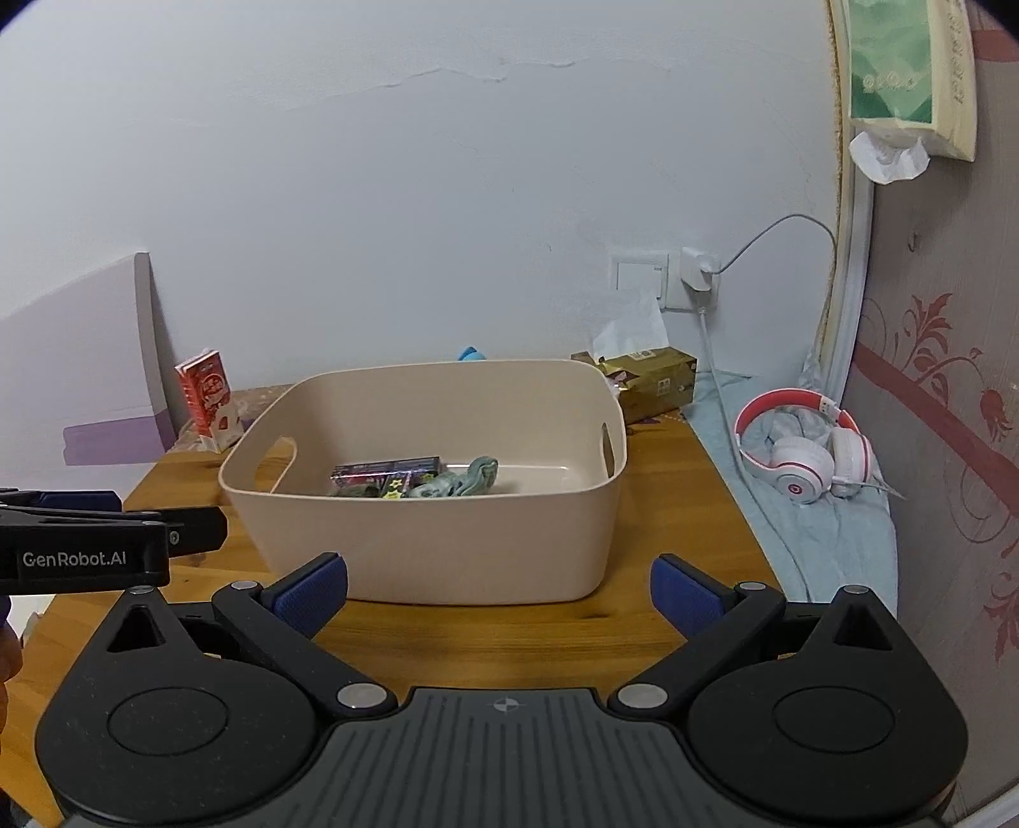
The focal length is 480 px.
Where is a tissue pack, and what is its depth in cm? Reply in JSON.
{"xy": [653, 381], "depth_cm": 54.2}
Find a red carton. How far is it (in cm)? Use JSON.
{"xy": [203, 378], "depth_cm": 52.5}
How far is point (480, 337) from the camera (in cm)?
72.3
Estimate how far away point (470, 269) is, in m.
0.666
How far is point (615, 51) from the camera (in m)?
0.475
